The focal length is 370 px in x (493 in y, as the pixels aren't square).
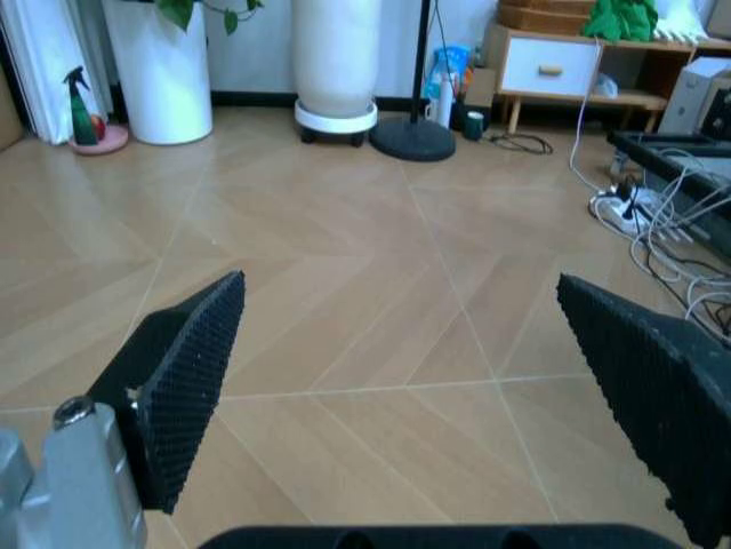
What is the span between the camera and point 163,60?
4.754ft

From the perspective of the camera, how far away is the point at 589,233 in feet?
4.199

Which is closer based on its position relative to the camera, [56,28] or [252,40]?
[56,28]

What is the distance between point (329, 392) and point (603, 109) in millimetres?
2242

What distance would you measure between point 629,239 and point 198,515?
142.6cm

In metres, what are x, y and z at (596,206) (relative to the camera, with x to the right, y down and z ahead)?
(0.876, -0.197, 1.367)

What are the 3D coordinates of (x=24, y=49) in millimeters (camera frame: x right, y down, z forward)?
(-1261, -636, 1371)

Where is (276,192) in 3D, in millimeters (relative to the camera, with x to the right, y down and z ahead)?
(-308, -229, 1342)

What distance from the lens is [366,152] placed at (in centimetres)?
166.5

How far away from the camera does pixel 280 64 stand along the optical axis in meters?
1.973

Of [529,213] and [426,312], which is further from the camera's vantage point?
[529,213]

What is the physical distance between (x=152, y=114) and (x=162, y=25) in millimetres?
269

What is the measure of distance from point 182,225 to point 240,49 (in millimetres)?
1098

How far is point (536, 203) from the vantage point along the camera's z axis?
1.411m

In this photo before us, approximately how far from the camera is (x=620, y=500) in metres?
0.649

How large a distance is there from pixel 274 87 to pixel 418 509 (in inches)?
73.10

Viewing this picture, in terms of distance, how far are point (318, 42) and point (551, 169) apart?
109.5 centimetres

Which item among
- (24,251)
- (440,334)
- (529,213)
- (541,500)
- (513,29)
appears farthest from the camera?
(513,29)

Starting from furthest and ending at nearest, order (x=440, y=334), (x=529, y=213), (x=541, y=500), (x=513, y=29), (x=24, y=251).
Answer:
(x=513, y=29) → (x=529, y=213) → (x=24, y=251) → (x=440, y=334) → (x=541, y=500)

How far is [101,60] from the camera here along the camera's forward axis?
169.9cm

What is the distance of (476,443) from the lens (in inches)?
27.60

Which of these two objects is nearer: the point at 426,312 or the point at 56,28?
the point at 426,312

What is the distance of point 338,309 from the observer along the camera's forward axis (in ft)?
3.050
